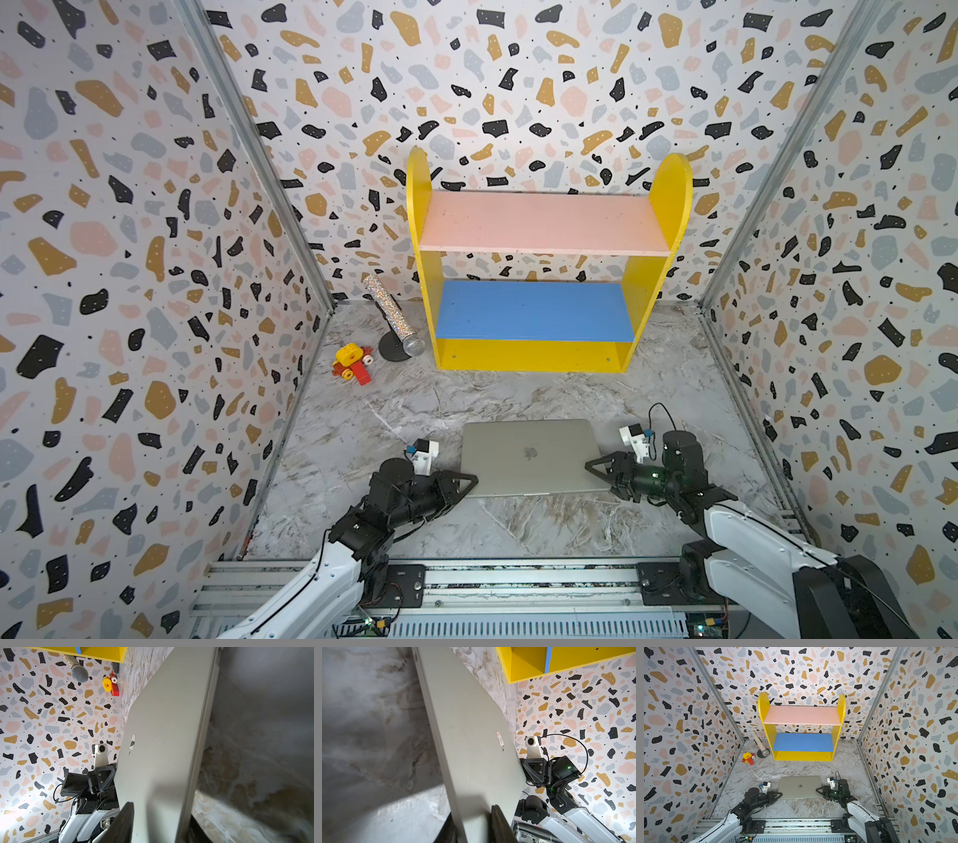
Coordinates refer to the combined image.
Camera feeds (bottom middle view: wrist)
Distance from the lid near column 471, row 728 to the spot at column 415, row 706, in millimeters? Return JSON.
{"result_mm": 60}
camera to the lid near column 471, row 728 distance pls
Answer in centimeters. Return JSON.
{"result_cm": 12.8}
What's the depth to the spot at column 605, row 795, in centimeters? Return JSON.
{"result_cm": 58.2}
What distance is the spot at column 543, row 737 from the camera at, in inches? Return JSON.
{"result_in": 27.5}
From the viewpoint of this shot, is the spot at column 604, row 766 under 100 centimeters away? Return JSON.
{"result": true}
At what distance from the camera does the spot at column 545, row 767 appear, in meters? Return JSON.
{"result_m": 0.332}
